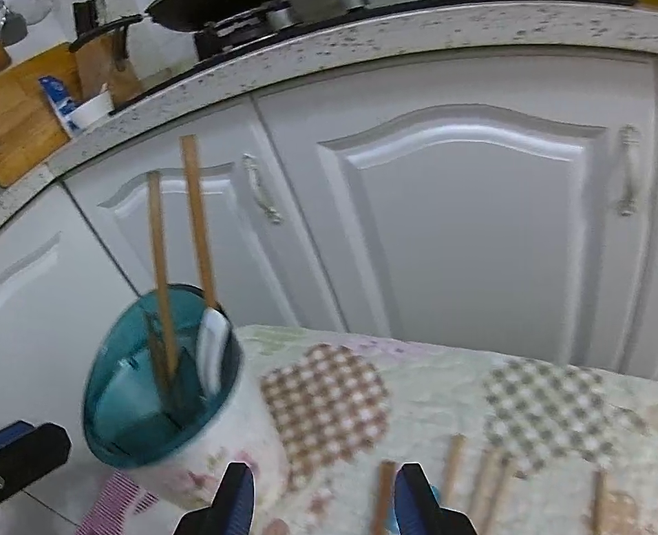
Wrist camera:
[INFO] larger camera distance point (211, 120) or point (604, 91): Point (211, 120).
[INFO] closer to viewer point (241, 426) vs point (515, 299): Point (241, 426).
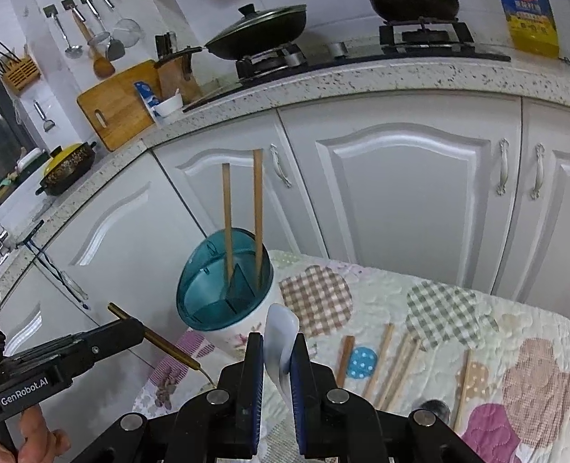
[INFO] larger camera distance the holder seen at (221, 293) or point (426, 352): The holder seen at (221, 293).
[INFO] closer to viewer point (387, 111) vs point (85, 344): Point (85, 344).
